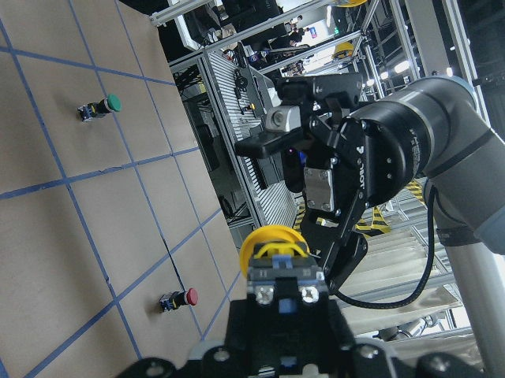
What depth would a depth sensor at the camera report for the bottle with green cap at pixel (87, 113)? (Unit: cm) 74.4
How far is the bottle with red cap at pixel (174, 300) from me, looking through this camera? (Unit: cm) 80.1
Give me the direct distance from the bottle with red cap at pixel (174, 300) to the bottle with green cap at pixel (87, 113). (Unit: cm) 43.6
